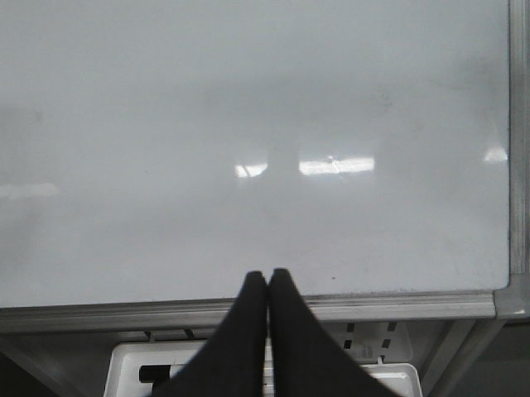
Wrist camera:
Question: The whiteboard located at [192, 145] is the target. How far do I shift sideways and vertically to align? In cm, please. Reply in plain English.
Answer: Before approaching the whiteboard located at [192, 145], the arm must first move 4.9 centimeters to the left and 0.4 centimeters up.

Question: Teleop check — nudging the hand 39 centimeters forward, would it still be short of the whiteboard located at [192, 145]?
Answer: no

